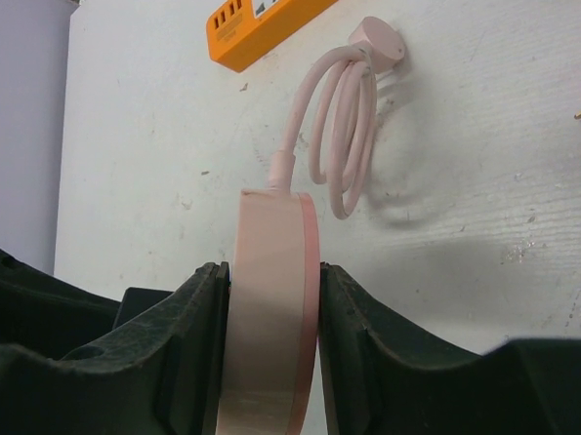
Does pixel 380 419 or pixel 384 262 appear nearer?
pixel 380 419

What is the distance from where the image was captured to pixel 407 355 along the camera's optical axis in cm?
6.9

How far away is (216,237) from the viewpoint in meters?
0.404

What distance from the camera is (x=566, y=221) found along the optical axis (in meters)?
0.219

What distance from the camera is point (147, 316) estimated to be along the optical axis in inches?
3.67

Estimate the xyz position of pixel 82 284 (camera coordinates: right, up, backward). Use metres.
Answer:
(-0.295, -0.095, -0.590)

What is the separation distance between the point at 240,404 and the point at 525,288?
6.82 inches

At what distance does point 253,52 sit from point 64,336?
11.28 inches

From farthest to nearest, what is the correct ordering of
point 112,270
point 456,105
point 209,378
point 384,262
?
point 112,270
point 384,262
point 456,105
point 209,378

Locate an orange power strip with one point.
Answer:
[273,15]

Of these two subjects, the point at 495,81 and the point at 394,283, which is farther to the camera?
the point at 394,283

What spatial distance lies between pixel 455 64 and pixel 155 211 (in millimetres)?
346

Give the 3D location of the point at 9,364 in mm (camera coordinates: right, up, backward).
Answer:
(-23, -12, -33)

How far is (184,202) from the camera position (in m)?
0.445

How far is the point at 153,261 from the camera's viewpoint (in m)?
0.473

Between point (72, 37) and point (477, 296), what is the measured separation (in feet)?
2.554

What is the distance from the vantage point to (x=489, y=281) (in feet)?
0.787

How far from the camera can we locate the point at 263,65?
1.266 ft
